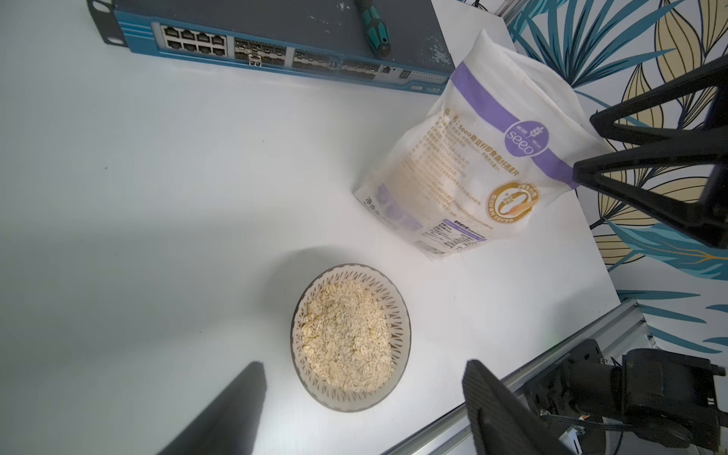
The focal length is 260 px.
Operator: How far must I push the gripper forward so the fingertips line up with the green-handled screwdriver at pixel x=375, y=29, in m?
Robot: about 0.350m
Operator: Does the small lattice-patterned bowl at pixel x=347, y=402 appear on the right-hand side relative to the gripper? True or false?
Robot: false
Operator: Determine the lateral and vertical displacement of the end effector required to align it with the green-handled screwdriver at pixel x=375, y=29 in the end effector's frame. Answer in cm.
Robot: right by 1.7cm / up by 15.4cm
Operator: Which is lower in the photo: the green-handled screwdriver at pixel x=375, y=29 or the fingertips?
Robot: the fingertips
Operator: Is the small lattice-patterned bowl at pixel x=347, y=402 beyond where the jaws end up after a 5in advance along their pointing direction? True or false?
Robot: false
